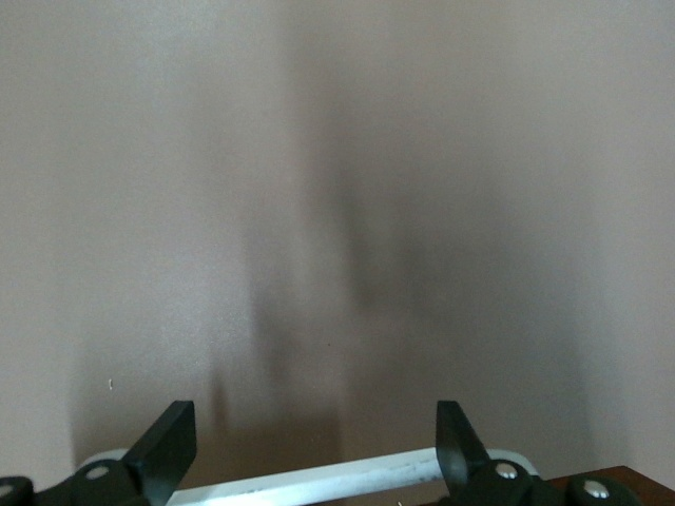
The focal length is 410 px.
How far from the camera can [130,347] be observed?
0.886ft

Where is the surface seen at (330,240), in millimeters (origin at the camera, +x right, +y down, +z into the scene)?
(-7, -12, 288)

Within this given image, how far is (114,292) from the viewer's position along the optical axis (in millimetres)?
271

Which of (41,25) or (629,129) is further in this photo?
(629,129)

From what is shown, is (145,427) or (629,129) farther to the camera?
(629,129)

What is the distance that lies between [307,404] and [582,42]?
34.5cm

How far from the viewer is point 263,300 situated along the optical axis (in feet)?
0.92

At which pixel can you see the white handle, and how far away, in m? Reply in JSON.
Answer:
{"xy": [315, 483], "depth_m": 0.142}

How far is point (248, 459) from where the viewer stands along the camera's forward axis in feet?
0.90

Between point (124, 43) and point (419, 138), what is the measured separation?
217mm

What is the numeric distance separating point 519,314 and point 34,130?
0.36 m

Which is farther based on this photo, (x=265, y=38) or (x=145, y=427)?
(x=265, y=38)

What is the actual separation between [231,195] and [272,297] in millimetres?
76

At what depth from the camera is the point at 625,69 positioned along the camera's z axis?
320mm

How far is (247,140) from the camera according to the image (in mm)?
286

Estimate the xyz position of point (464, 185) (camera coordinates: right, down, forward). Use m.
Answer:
(0.091, -0.053, 0.301)

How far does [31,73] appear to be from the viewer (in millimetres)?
274

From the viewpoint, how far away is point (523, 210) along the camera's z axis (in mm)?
304
